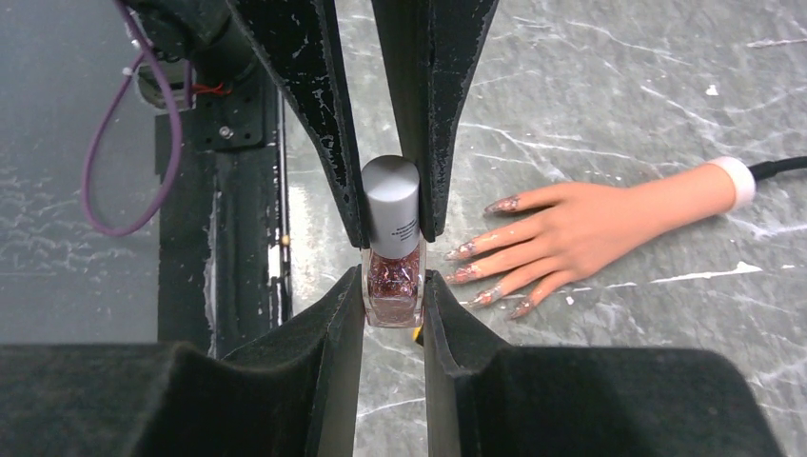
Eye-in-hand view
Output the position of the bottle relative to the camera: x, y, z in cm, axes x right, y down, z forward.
(-0.5, 1.0, 13.0)
